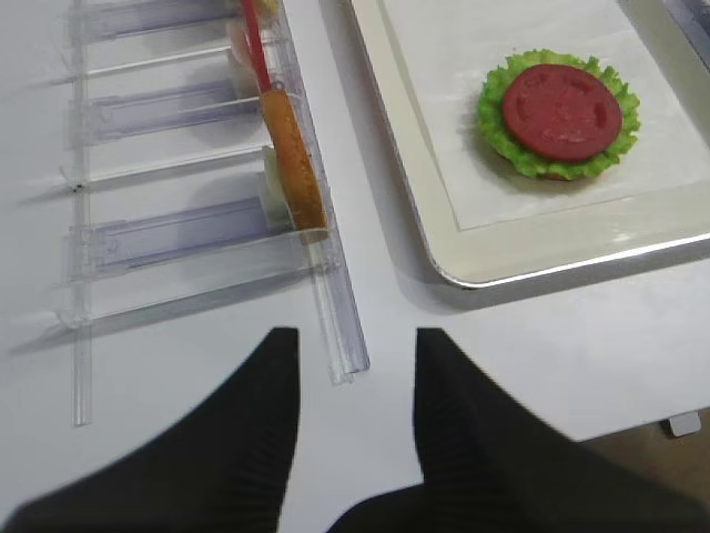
From this vantage point, how far off is the surface at (533, 64)? In metres, please. Answer in a sentence.
The range from the camera to the surface at (533, 64) is 0.422 metres.

From this vantage point, how far off is the surface at (419, 188)? In metres, please. Answer in a sentence.
The range from the camera to the surface at (419, 188) is 0.400 metres.

From this vantage point, how far off is the surface at (334, 128)? In metres, please. Answer in a sentence.
The range from the camera to the surface at (334, 128) is 0.428 metres.

From this vantage point, how far off is the surface at (280, 214)? In metres, please. Answer in a sentence.
The range from the camera to the surface at (280, 214) is 0.368 metres.

From this vantage point, how far off is the surface at (113, 172)? In metres, please. Answer in a sentence.
The range from the camera to the surface at (113, 172) is 0.410 metres.

